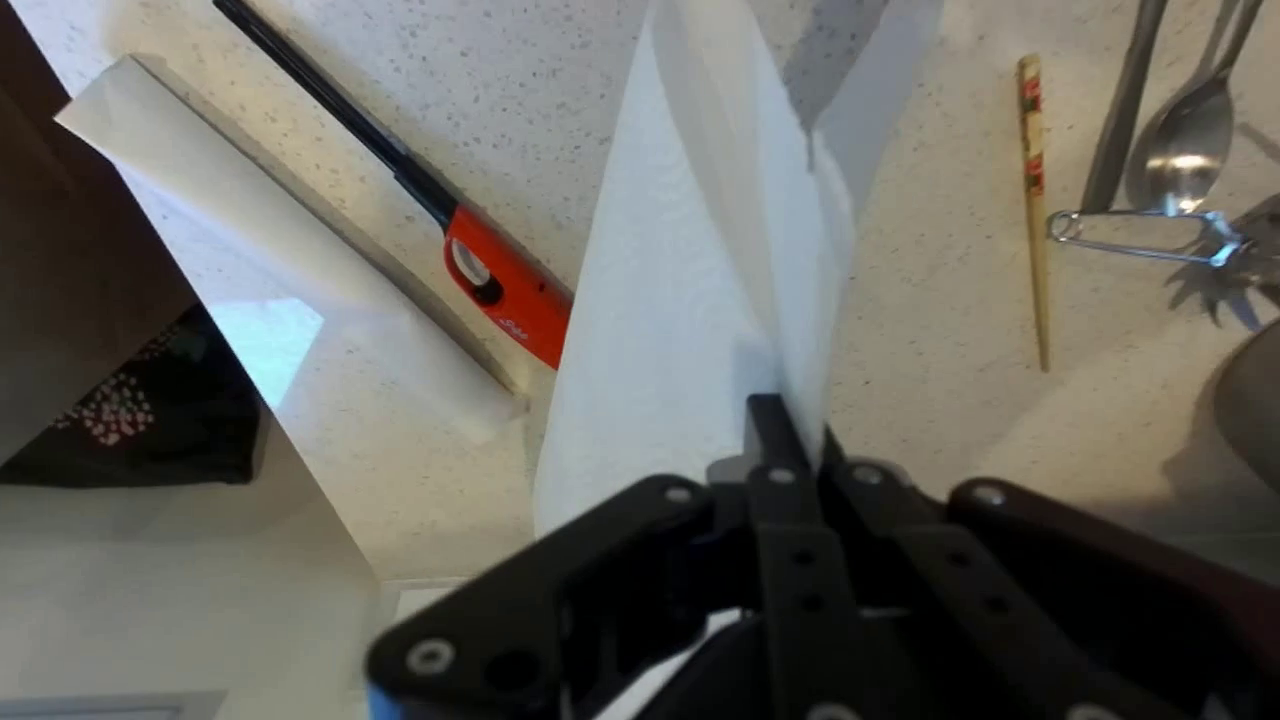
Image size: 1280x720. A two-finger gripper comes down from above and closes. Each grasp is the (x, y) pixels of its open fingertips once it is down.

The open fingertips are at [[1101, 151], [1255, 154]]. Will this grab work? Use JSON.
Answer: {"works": true}

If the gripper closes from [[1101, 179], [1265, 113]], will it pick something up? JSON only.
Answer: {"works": true}

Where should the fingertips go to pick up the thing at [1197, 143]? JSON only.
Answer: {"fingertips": [[1125, 158], [1233, 146]]}

